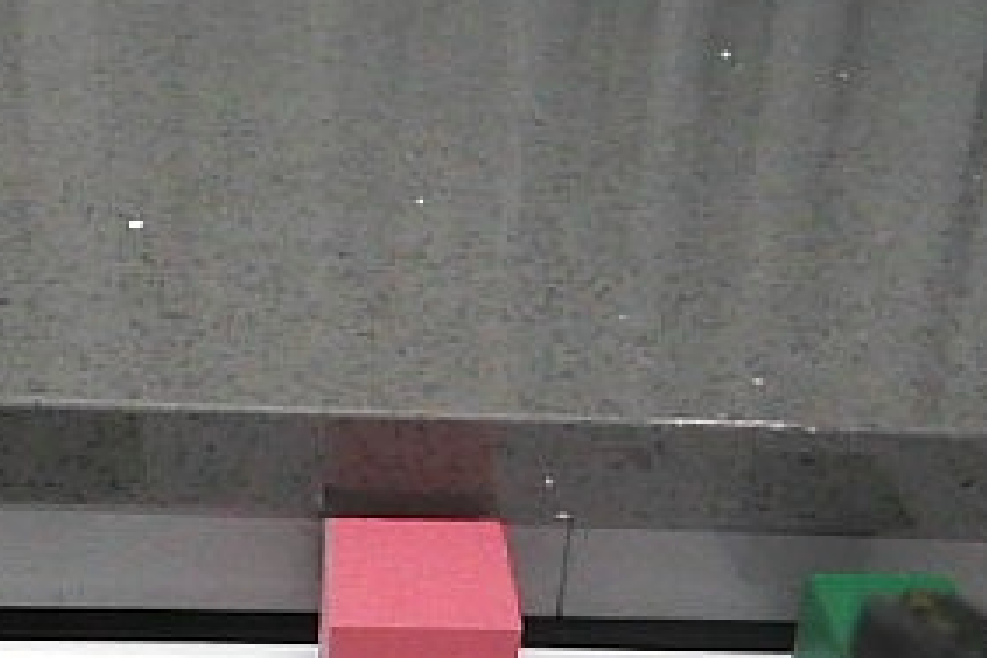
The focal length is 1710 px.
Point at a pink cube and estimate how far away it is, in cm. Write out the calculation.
Pixel: (418, 596)
Edge pixels: (323, 651), (516, 651)
Span in the image = 516 − 323 = 193 px
Real span ≈ 5.9 cm
Distance = focal length × real span / span in the image = 1710 × 5.9 / 193 = 52.3 cm
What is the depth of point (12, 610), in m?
0.604
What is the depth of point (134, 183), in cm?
73.9
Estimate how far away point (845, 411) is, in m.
0.586
